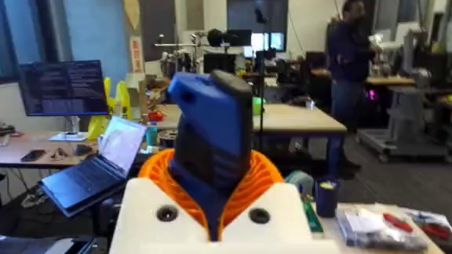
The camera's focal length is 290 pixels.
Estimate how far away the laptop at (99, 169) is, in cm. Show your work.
Physical span ≈ 42.1 cm
Endpoints: (58, 206), (146, 128)
Apparent span = √((146 − 58)² + (206 − 128)²) = 118 px
Distance from the camera = focal length × physical span ÷ apparent span = 290 × 42.1 ÷ 118 = 103.5 cm
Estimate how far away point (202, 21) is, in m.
6.09
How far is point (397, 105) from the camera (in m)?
3.61
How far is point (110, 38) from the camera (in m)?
3.08
